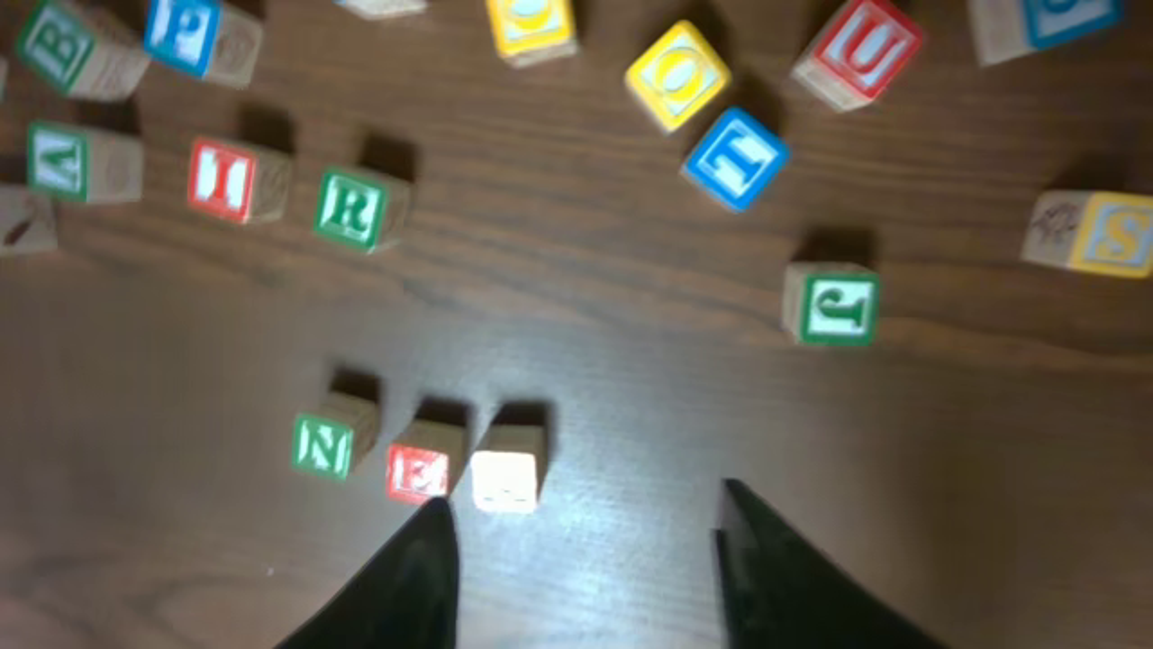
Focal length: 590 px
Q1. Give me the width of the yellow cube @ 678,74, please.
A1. The yellow cube @ 678,74 has a width of 32mm.

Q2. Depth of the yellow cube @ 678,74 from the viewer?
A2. The range from the camera to the yellow cube @ 678,74 is 226mm.

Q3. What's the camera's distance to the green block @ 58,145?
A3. From the viewpoint of this photo, the green block @ 58,145 is 263mm away.

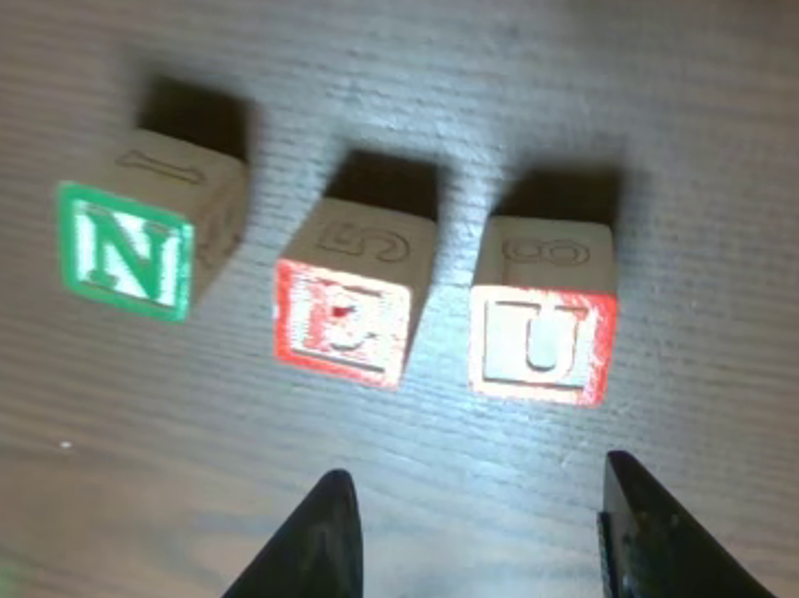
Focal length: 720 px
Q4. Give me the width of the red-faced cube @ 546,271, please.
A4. The red-faced cube @ 546,271 has a width of 29mm.

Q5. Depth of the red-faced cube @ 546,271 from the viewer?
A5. The range from the camera to the red-faced cube @ 546,271 is 150mm.

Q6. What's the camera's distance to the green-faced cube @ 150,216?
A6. From the viewpoint of this photo, the green-faced cube @ 150,216 is 150mm away.

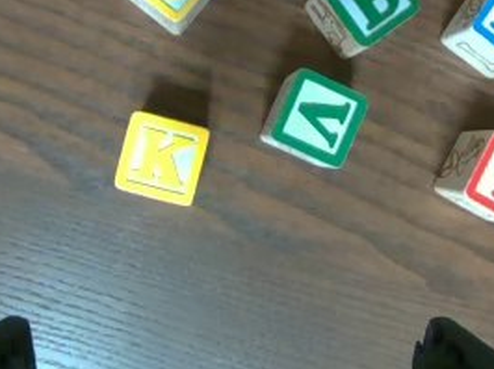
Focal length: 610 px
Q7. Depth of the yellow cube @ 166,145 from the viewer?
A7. The range from the camera to the yellow cube @ 166,145 is 226mm.

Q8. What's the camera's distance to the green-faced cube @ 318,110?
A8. From the viewpoint of this photo, the green-faced cube @ 318,110 is 230mm away.

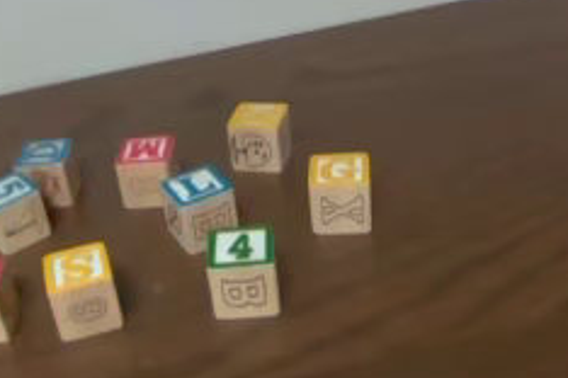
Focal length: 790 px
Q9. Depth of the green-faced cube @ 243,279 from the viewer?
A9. The range from the camera to the green-faced cube @ 243,279 is 350mm.

